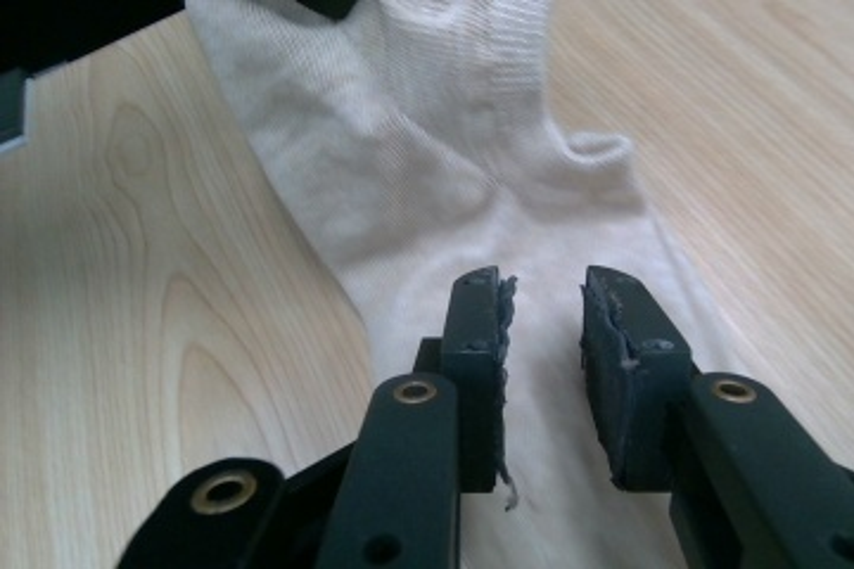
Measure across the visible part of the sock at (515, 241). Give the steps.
Real size ≈ 8.0 cm
Endpoints: (365, 319), (637, 179)
Apparent size = sqrt((637 - 365)^2 + (319 - 179)^2) = 306 px
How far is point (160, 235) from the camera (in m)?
0.174
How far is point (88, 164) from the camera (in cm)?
19.6
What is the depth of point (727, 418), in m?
0.062
